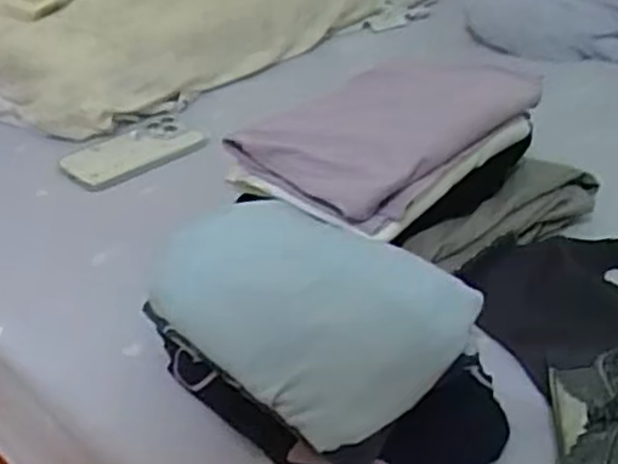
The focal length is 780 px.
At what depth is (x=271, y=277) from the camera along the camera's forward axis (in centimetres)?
52.2

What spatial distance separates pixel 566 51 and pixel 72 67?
0.607m

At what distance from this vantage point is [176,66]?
88.7 cm

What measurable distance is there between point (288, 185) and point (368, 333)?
0.166 metres

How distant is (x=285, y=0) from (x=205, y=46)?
0.420ft

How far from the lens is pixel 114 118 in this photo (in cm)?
86.4

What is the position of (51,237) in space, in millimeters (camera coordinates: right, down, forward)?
(-229, 5, 700)

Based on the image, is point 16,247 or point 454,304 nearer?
point 454,304

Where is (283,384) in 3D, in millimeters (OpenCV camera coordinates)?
(-15, 91, 464)

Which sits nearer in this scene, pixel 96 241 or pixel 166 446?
pixel 166 446

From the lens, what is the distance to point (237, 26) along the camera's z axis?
0.942 metres

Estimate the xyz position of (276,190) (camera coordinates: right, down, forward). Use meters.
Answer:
(-0.025, -0.032, 0.604)

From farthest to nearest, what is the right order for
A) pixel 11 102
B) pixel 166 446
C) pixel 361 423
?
pixel 11 102 → pixel 166 446 → pixel 361 423

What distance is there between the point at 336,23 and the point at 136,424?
664 millimetres

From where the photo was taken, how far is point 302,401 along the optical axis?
1.478 ft

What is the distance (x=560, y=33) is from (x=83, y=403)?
2.433ft

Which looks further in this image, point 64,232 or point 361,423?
point 64,232

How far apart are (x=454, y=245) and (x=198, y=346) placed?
21.6 centimetres

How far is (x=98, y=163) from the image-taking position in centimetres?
79.9

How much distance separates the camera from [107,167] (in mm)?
790

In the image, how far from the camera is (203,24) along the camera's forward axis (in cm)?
92.7

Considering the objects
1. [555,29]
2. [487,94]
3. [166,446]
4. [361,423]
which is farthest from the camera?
[555,29]

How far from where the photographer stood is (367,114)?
618 millimetres
